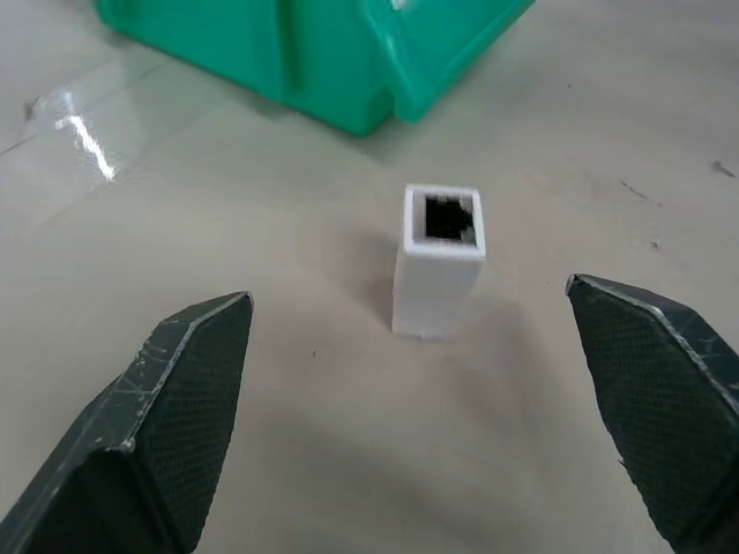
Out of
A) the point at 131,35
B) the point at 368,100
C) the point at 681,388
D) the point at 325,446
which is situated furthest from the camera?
the point at 131,35

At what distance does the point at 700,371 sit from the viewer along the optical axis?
62mm

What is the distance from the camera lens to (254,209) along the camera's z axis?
0.443 ft

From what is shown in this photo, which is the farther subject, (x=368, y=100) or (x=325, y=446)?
(x=368, y=100)

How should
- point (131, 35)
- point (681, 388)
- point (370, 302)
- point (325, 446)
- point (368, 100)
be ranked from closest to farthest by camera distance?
point (681, 388) → point (325, 446) → point (370, 302) → point (368, 100) → point (131, 35)

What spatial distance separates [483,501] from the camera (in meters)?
0.090

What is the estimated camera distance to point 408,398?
10.4 cm

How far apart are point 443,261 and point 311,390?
0.041 meters

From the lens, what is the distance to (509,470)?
94 mm

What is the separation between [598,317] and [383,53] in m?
0.091

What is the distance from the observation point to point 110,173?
144 millimetres

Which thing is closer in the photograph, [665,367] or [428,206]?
[665,367]

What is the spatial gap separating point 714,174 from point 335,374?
0.144m

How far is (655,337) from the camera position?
2.77 inches

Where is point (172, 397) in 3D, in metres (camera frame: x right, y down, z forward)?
(-0.028, 0.017, 0.064)

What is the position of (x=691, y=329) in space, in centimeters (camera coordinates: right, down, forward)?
(4.8, 0.8, 6.8)

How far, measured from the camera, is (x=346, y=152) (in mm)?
152

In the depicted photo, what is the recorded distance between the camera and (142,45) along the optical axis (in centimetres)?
19.1

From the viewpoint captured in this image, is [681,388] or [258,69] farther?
[258,69]

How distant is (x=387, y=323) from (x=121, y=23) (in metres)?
0.176

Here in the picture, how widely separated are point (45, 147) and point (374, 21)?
11.7 centimetres

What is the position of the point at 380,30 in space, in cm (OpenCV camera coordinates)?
(0.3, -6.8, 12.3)

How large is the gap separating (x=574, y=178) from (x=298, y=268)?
9.5cm
